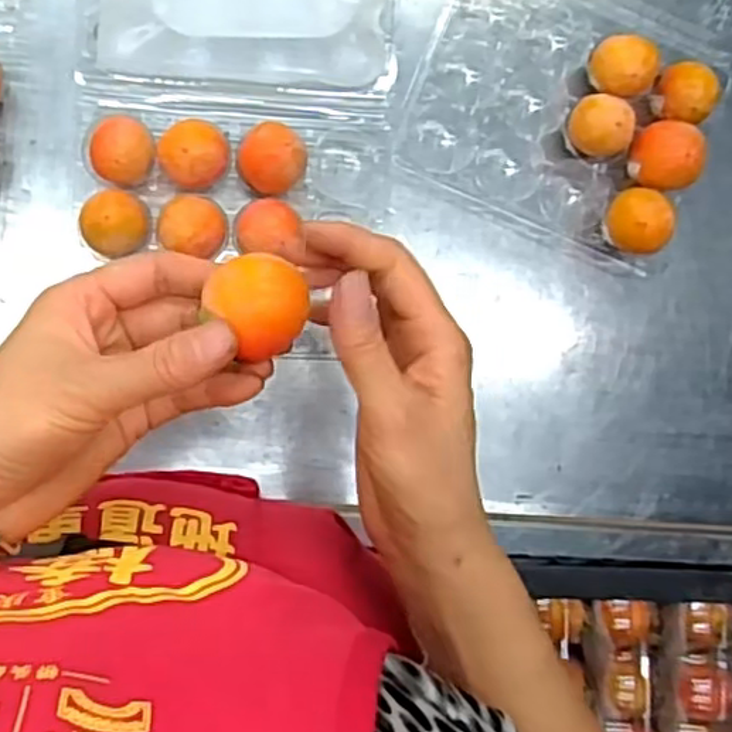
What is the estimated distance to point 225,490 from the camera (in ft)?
1.476

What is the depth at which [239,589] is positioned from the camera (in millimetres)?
312

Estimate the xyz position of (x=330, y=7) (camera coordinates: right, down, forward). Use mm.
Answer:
(-23, -229, 517)

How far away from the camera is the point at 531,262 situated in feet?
1.871

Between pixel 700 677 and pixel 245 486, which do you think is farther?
pixel 700 677

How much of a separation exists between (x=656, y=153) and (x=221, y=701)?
1.408 feet

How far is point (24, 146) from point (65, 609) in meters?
0.341

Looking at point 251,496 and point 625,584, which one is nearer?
point 251,496

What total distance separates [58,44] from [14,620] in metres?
0.389

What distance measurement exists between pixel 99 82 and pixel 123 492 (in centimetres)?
25.4

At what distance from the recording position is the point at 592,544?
553mm

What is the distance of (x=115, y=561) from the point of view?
0.325 m

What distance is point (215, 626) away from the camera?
287 millimetres

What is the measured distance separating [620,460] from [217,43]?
1.259 feet

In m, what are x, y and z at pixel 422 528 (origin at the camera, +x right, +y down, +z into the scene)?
(0.022, 0.067, 0.352)

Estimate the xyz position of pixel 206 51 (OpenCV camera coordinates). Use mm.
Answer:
(-102, -199, 508)

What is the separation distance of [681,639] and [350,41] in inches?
18.00

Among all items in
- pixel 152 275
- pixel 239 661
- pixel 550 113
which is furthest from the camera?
pixel 550 113

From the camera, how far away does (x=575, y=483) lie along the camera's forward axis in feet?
1.889

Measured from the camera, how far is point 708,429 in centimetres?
59.1

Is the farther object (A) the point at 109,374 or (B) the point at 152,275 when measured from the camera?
(B) the point at 152,275

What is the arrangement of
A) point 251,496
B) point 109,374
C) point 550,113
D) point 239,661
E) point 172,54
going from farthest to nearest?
point 550,113, point 172,54, point 251,496, point 109,374, point 239,661

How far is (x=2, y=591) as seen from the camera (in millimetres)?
294
